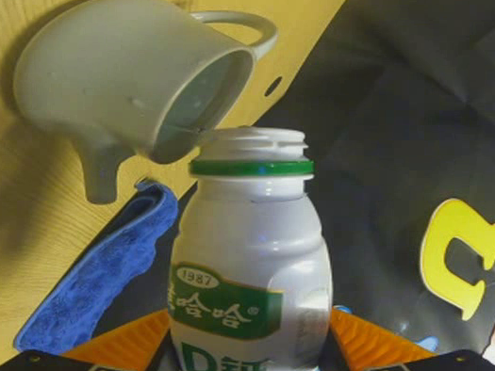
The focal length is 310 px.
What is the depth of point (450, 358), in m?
0.071
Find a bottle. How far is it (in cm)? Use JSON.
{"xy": [251, 279], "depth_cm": 8.6}
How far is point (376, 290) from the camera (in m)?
0.523
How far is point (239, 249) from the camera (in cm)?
8.6
